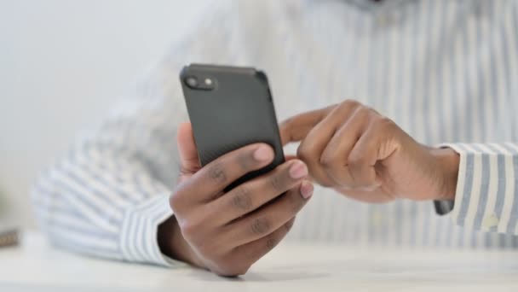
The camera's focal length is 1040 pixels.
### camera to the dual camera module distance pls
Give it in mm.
822

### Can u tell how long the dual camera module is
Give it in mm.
25

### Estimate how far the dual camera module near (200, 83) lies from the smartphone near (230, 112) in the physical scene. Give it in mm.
34

